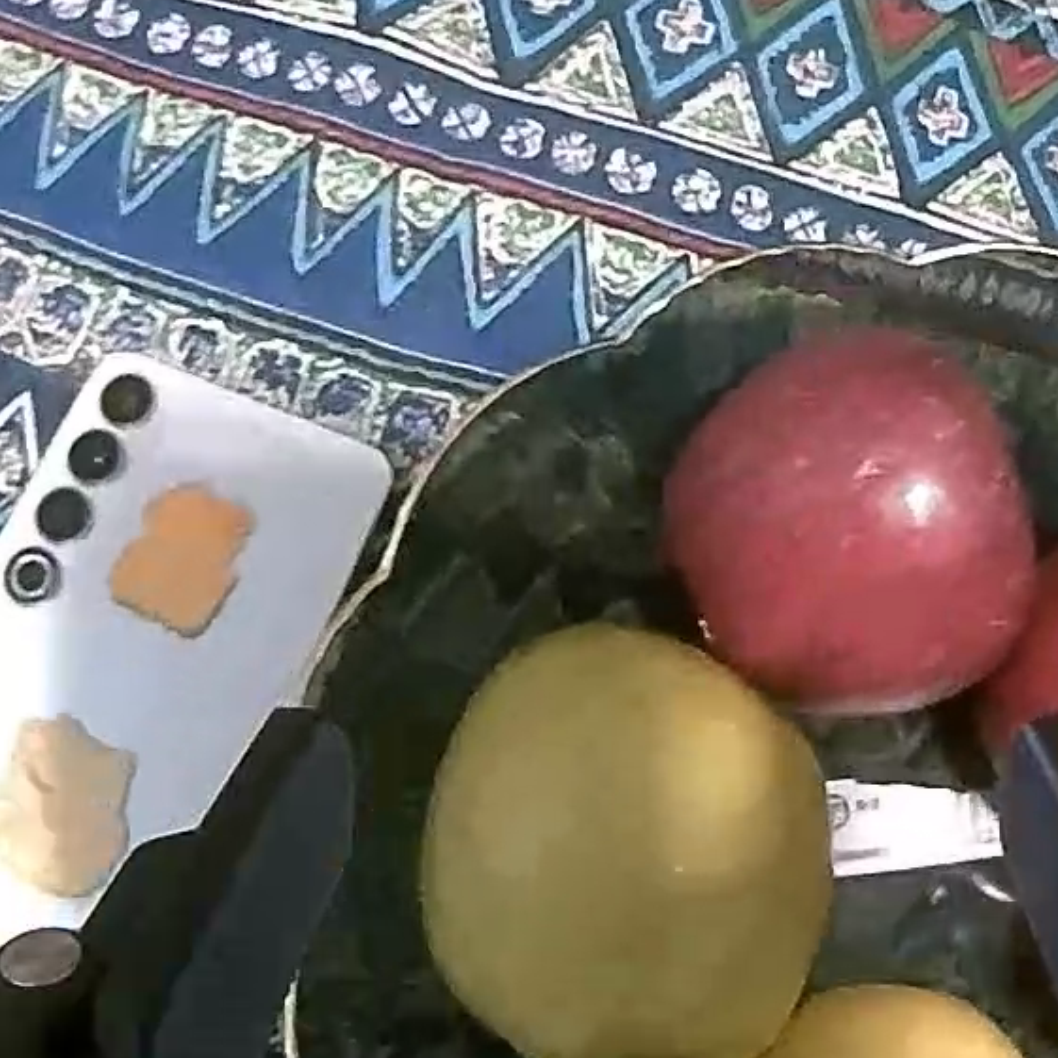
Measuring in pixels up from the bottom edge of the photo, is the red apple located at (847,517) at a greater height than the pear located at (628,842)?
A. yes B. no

A

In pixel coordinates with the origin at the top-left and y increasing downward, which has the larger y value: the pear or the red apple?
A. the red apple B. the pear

B

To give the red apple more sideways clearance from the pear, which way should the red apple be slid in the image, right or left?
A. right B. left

A

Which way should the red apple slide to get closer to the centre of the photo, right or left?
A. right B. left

B

